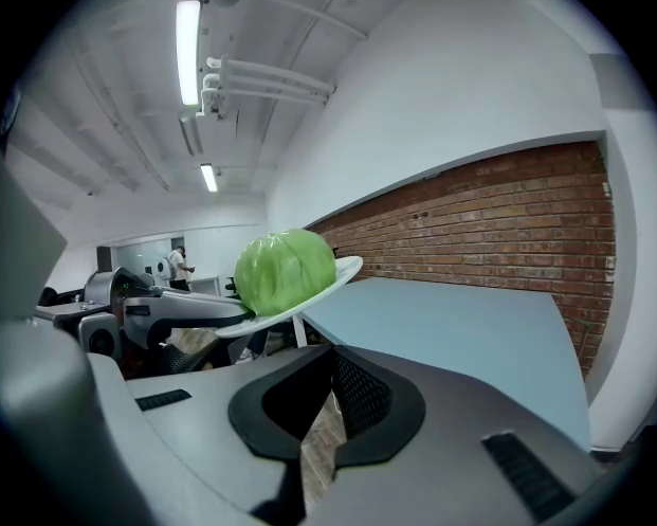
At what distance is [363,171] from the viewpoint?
3.692 feet

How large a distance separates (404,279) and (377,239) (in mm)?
406

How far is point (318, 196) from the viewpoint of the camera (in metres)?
1.760

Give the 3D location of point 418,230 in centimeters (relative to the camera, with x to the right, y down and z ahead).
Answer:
(59.0, -21.7, 95.6)

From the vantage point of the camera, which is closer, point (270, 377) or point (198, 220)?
point (270, 377)

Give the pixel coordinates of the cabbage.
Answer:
(286,270)

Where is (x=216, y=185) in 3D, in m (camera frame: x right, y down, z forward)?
(-2.658, -1.827, 3.145)

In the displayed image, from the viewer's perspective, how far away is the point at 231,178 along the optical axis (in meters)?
3.247

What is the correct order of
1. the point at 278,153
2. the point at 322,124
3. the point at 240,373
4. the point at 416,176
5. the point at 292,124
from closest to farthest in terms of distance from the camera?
the point at 240,373 < the point at 416,176 < the point at 322,124 < the point at 292,124 < the point at 278,153

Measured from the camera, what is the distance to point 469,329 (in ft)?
1.164

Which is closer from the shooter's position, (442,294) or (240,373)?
(240,373)

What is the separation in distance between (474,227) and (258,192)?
4.927 m

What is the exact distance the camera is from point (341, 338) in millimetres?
459

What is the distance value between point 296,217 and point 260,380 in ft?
8.228

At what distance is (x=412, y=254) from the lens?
101.9 centimetres

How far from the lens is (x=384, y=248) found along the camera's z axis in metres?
1.225

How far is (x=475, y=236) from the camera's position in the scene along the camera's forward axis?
655mm

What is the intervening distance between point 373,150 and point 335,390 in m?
1.318
